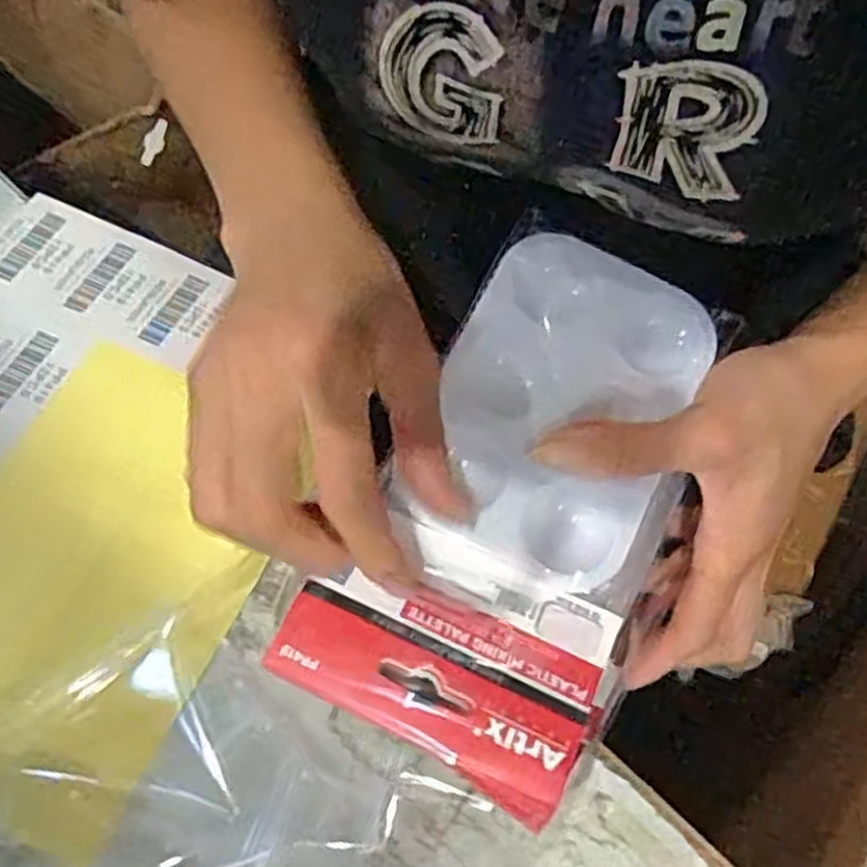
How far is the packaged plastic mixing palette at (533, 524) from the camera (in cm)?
28.7
